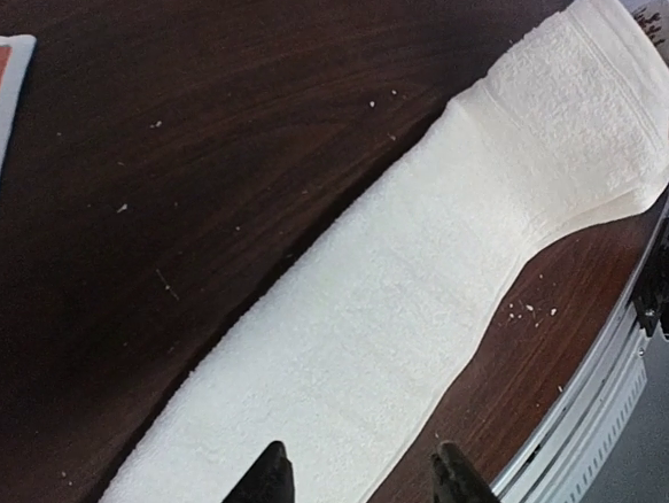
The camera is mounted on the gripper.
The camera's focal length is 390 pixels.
Give me the depth of the spot at pixel (381,151). In centimetres, please. Format: JSON Answer: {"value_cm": 23.3}
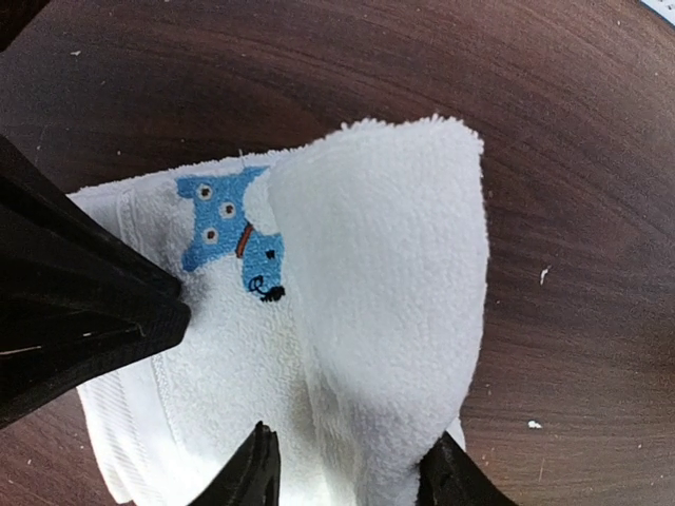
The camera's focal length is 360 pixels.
Give me the depth of the spot at pixel (255,203). In centimetres, please. Format: JSON Answer: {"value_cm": 11.0}
